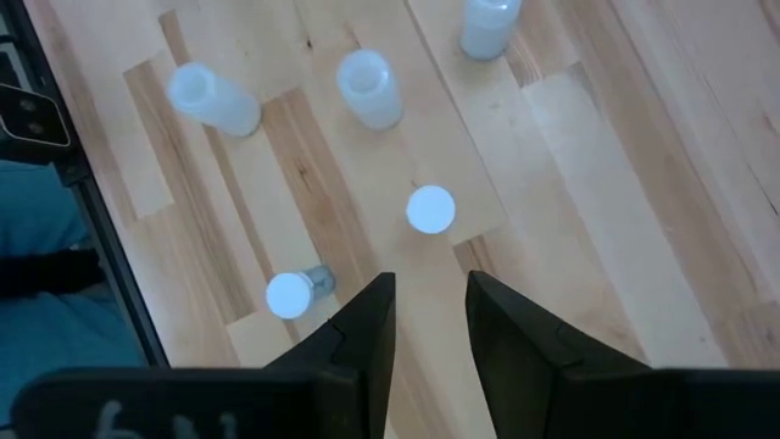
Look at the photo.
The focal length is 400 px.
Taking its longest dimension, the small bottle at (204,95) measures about 63mm.
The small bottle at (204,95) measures 31mm across.
